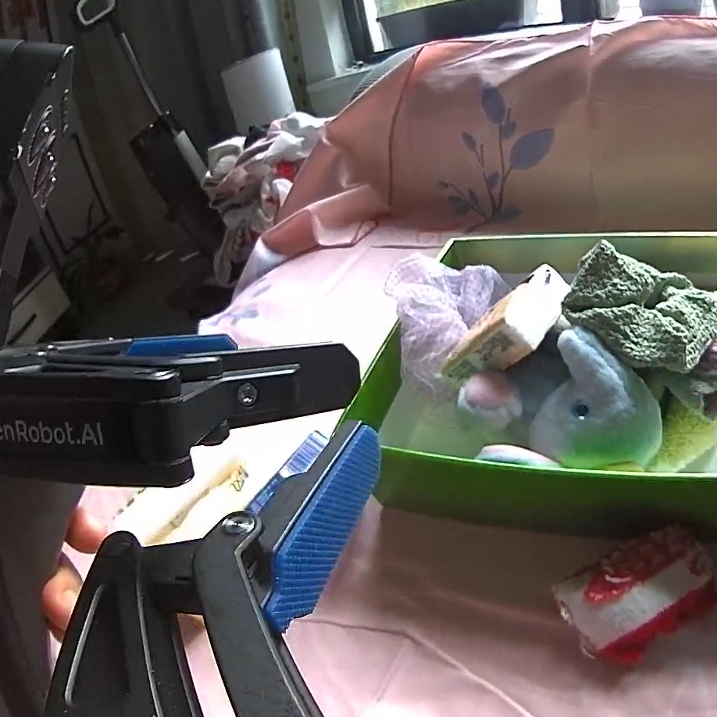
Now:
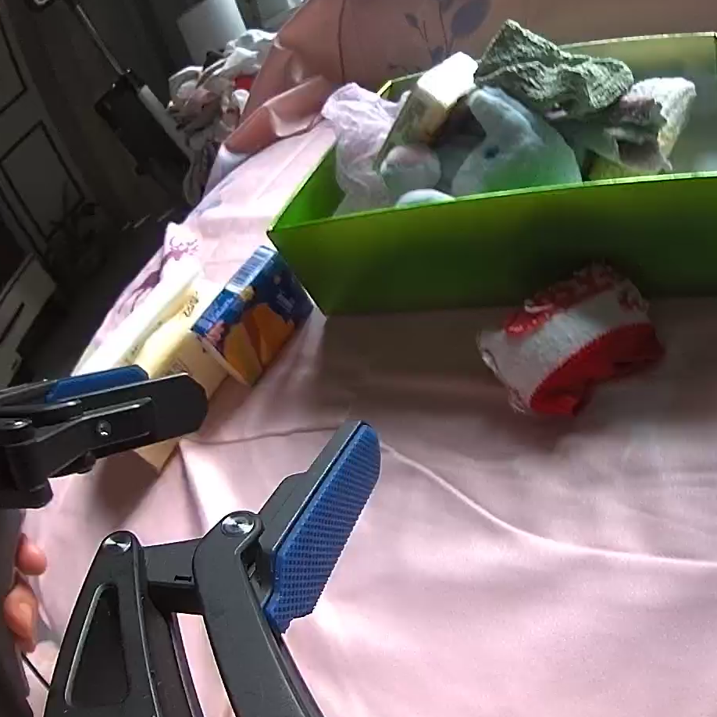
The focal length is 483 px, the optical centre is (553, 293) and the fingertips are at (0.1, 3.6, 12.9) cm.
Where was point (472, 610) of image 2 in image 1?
out of view
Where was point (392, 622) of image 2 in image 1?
out of view
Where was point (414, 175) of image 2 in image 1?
[496, 419]
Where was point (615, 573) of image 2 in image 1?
out of view
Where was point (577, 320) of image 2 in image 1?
[652, 592]
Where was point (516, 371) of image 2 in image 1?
[591, 627]
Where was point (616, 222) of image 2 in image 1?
[698, 501]
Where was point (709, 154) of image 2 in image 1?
out of view
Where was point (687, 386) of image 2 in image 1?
out of view
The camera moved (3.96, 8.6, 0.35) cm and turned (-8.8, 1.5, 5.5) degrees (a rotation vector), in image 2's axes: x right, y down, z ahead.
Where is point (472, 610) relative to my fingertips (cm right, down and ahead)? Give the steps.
In image 1: out of view, so can't triangulate
Depth ≈ 14.6 cm
Right of the camera ≈ -2.9 cm
Down from the camera ≈ 11.5 cm
Offset = (right, down, depth) - fingertips = (-2.9, 11.5, 14.6) - (0.1, 3.6, 12.9) = (-3.0, 7.9, 1.7) cm
Is that point where the fingertips would close? no
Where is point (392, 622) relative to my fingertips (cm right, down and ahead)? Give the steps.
In image 1: out of view, so can't triangulate
Depth ≈ 14.4 cm
Right of the camera ≈ -6.1 cm
Down from the camera ≈ 12.4 cm
Offset = (right, down, depth) - fingertips = (-6.1, 12.4, 14.4) - (0.1, 3.6, 12.9) = (-6.2, 8.8, 1.5) cm
Is that point where the fingertips would close? no
